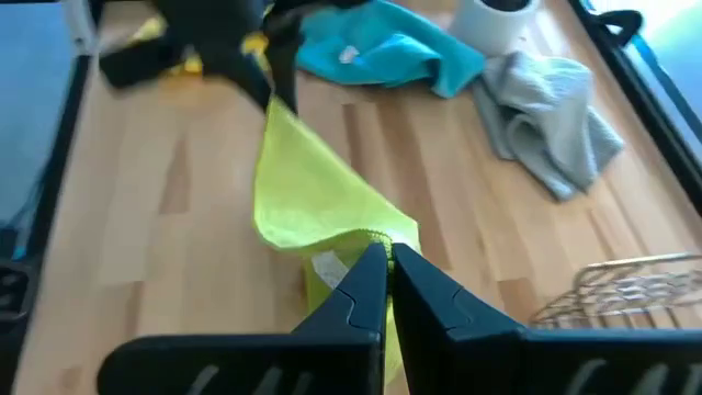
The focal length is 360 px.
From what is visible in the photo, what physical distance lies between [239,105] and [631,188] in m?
0.50

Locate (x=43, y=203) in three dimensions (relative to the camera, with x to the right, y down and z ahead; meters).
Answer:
(-0.328, 0.005, 0.368)

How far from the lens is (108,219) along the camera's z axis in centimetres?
36.7

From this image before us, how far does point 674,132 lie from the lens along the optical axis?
464 mm

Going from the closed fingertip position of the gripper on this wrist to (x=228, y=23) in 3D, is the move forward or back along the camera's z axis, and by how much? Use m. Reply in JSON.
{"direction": "forward", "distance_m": 0.108}

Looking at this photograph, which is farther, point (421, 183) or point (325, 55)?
point (325, 55)

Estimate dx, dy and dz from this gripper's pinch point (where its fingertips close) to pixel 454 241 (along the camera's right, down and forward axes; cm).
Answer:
(9.7, 2.9, 27.8)

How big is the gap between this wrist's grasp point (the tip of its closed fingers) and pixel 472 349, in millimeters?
60

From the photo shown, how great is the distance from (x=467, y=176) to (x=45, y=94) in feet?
1.71

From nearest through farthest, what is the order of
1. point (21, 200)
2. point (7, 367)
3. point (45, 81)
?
point (7, 367)
point (21, 200)
point (45, 81)

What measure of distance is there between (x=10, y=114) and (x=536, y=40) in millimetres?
711

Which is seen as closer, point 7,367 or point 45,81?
point 7,367

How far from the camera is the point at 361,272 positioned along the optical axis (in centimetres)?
8.3

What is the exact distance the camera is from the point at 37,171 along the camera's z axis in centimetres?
38.3

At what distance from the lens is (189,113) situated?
0.43 metres

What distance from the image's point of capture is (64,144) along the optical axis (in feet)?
1.32

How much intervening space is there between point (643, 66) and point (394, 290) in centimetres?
64.2

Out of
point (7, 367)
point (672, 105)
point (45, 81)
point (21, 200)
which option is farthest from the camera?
point (672, 105)

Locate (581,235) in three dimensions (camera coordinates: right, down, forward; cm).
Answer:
(25.8, 4.2, 40.3)

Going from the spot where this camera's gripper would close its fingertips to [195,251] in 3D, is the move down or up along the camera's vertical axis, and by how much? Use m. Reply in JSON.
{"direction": "down", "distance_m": 0.036}

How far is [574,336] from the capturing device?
0.116ft

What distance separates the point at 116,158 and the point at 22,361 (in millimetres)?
210

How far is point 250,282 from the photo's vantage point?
1.150ft

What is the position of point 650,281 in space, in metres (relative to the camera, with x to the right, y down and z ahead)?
(0.323, 0.091, 0.384)

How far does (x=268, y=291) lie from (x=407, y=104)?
0.952 ft

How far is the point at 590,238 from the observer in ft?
1.32

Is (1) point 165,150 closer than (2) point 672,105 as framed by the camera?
Yes
